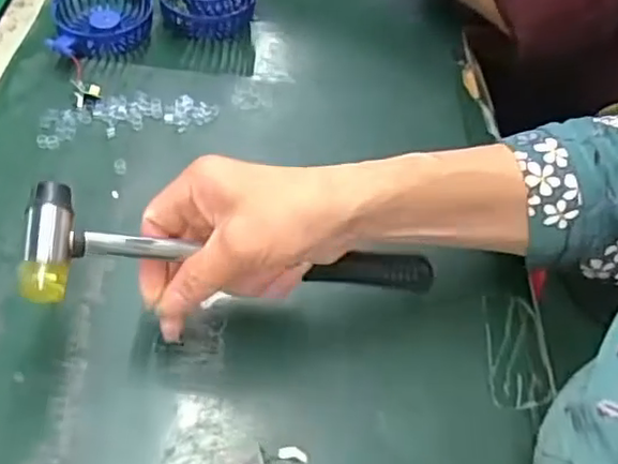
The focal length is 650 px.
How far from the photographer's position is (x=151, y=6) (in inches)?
21.39

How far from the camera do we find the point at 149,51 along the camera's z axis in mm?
553

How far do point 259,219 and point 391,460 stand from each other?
5.95 inches

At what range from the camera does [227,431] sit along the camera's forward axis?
0.38m

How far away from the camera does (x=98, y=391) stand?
14.91 inches

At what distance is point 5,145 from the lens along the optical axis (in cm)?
46.3

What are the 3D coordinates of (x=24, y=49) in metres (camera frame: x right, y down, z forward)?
(-0.250, -0.158, 0.523)

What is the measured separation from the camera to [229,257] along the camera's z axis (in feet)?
1.09

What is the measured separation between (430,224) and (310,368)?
115 mm

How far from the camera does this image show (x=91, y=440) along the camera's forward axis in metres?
0.36

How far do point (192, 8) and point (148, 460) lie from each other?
0.38m

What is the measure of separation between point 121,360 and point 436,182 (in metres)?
0.21

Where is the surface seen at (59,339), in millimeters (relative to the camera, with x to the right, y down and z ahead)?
(-153, 64, 389)

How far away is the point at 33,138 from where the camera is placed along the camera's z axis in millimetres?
470

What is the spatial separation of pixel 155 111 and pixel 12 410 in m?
0.25

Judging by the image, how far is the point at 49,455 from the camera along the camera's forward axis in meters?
0.36

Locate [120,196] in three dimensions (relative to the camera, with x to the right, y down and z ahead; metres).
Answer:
(-0.138, -0.026, 0.456)
